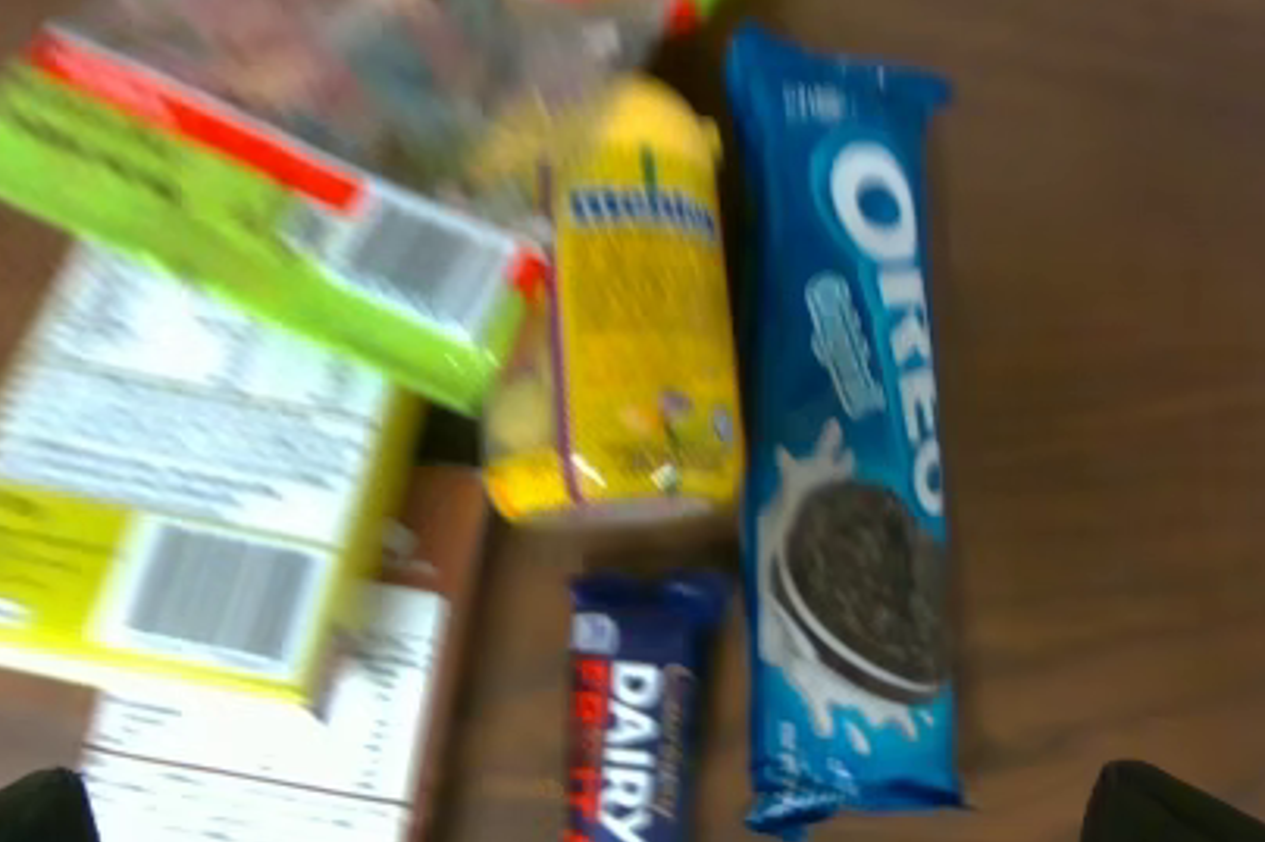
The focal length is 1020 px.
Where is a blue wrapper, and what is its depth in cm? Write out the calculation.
Position in the image: (843, 505)
Edge pixels: (837, 59), (850, 810)
Span in pixels = √((850 − 837)² + (810 − 59)²) = 751 px
Real span ≈ 17.4 cm
Depth = focal length × real span ÷ span in pixels = 1020 × 17.4 ÷ 751 = 23.6 cm
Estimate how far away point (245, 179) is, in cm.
21.8
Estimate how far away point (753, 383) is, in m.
0.233
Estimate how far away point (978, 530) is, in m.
0.253
